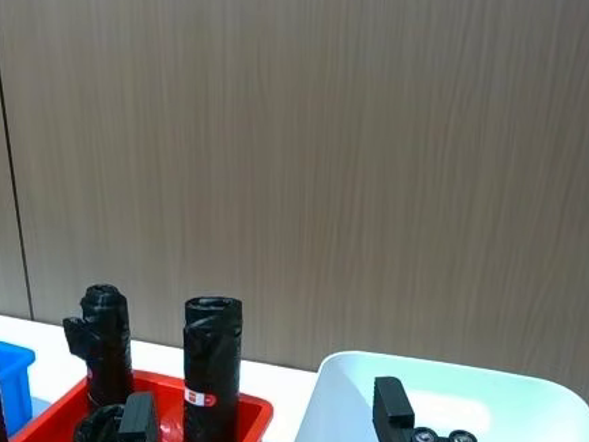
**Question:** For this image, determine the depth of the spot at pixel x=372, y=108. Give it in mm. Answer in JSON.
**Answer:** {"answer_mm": 536}

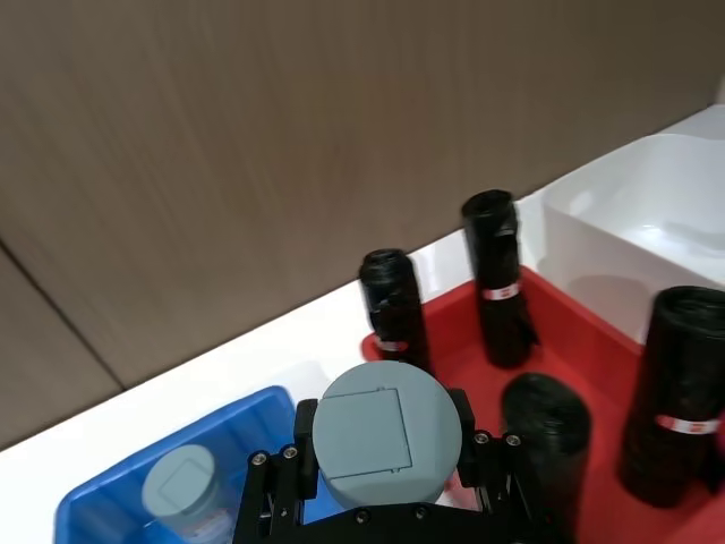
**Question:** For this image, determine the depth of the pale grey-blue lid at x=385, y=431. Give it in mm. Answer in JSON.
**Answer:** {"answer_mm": 155}

